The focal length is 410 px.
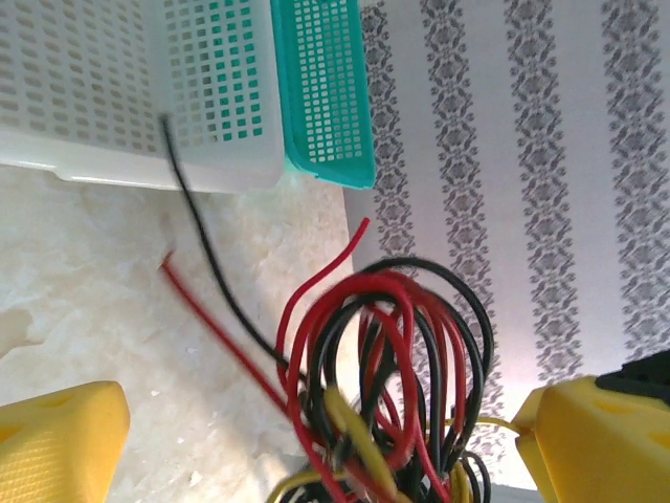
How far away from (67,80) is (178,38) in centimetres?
13.5

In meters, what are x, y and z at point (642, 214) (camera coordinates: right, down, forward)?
(0.498, -0.064, 0.645)

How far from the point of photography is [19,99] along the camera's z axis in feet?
0.845

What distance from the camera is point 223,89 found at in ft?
1.286

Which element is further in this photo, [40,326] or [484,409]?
[484,409]

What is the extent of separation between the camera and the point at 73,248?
290 mm

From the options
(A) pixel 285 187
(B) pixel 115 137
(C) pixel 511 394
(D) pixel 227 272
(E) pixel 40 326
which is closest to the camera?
(E) pixel 40 326

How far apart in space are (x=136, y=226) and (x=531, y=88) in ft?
2.157

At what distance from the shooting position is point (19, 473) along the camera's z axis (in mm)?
64

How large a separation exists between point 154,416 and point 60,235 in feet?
0.537

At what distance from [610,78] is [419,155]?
0.317m

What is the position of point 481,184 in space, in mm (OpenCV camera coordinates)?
(275, -125, 737)

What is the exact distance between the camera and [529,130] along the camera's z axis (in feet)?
2.276

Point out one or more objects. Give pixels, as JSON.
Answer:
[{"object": "cables", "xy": [393, 367]}]

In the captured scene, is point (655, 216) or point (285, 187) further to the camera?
point (655, 216)

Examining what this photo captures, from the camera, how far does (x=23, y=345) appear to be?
0.254 meters

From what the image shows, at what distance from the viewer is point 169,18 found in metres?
0.380

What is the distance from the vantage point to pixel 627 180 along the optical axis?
0.647 meters
